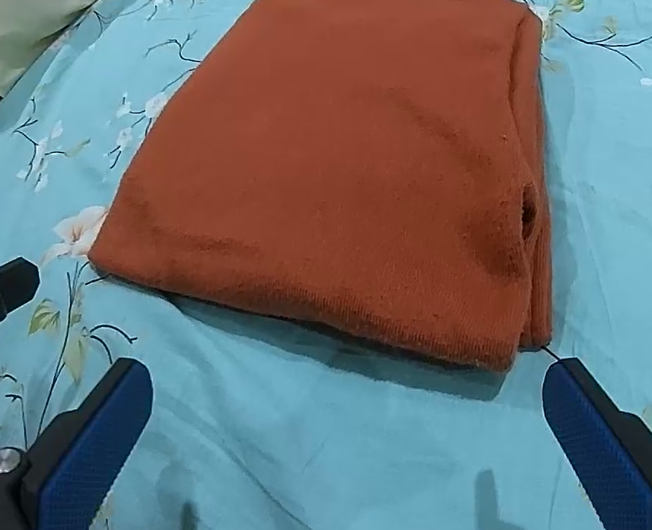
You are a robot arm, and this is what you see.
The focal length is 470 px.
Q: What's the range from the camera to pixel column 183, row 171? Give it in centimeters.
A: 25.0
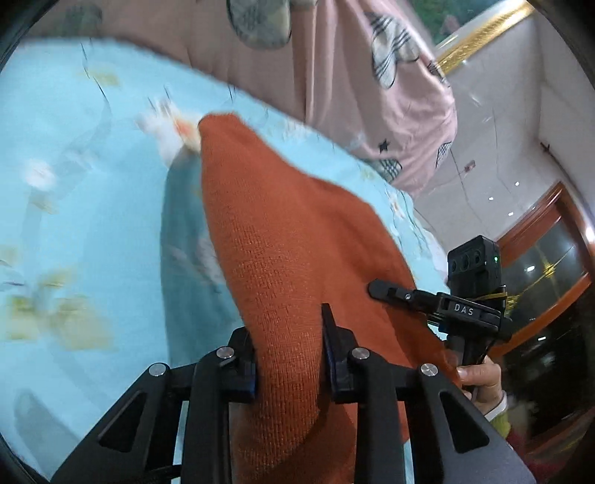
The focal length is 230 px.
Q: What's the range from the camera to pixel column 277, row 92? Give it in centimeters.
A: 33.9
